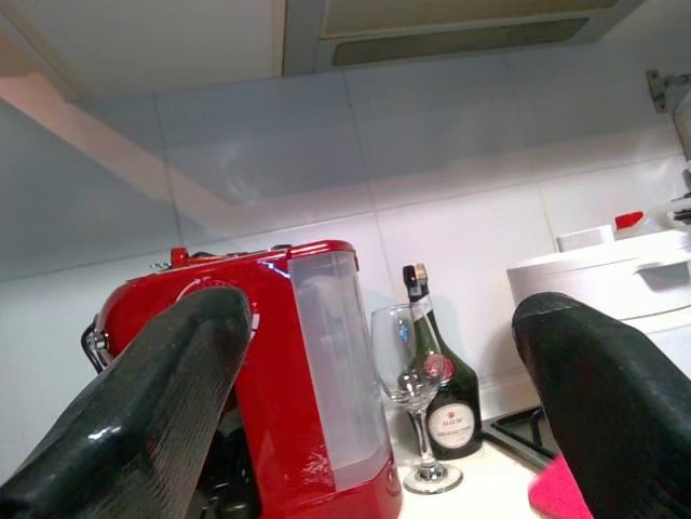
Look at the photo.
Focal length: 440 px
the dark bottle @ (437, 378) distance from viewpoint (cm)	52.5
the point at (90, 58) depth beyond the red coffee machine @ (281, 378) (cm)	13.8
the point at (166, 199) z distance from camera (cm)	63.0
depth at the point at (551, 481) (cm)	40.1
